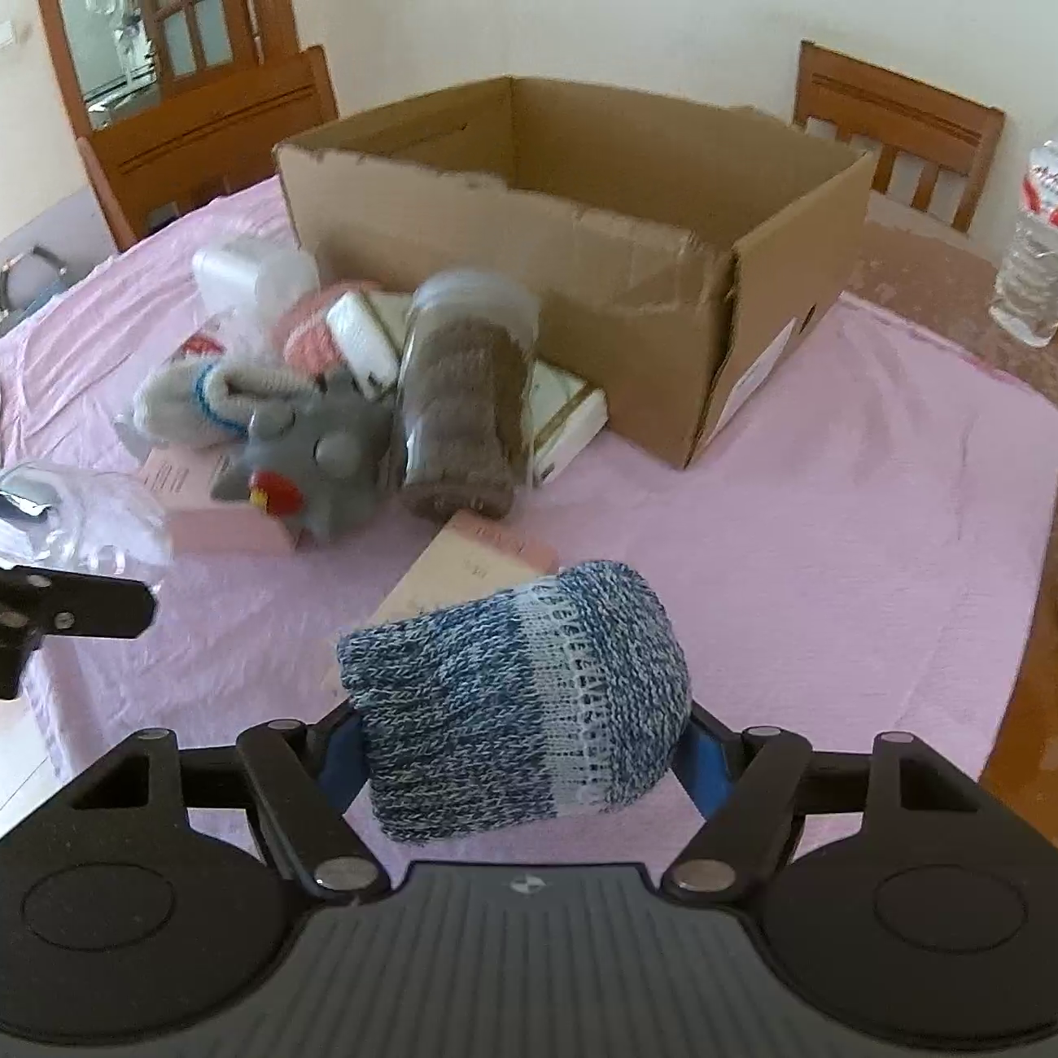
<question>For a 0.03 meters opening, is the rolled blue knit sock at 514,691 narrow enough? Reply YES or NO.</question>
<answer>NO</answer>
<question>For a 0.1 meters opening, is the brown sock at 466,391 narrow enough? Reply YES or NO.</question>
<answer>YES</answer>
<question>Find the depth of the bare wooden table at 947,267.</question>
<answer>Roughly 38.8 centimeters.</answer>
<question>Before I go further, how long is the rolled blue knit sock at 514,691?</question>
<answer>around 6.5 centimeters</answer>
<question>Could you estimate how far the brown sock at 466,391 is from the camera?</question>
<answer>About 20.5 centimeters from the camera.</answer>
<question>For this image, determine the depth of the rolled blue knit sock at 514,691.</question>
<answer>That's 11.0 centimeters.</answer>
